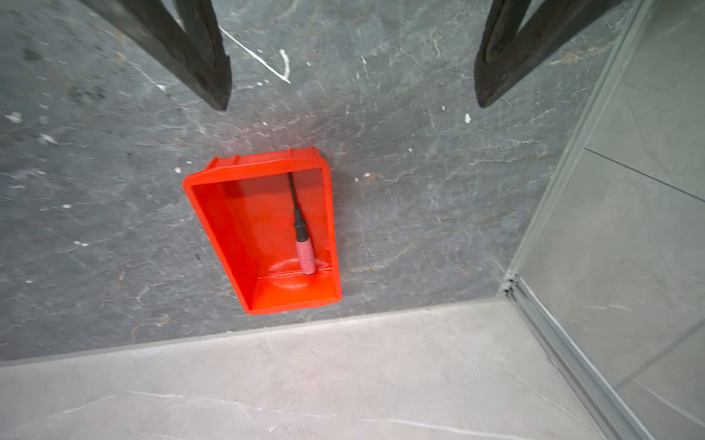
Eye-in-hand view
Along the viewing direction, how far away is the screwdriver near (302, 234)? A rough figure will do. roughly 13 inches
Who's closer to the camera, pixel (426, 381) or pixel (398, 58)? pixel (398, 58)
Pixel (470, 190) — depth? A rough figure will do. roughly 14 inches
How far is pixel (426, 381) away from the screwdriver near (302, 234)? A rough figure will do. roughly 12 inches
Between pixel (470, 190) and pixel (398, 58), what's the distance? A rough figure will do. roughly 7 inches
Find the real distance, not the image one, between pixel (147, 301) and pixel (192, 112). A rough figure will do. roughly 12 inches
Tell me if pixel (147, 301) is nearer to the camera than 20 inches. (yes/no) yes
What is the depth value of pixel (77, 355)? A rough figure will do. roughly 18 inches
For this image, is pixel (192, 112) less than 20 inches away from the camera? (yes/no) yes
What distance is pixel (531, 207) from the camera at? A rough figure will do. roughly 15 inches
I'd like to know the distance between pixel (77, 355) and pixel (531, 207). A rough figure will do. roughly 32 inches
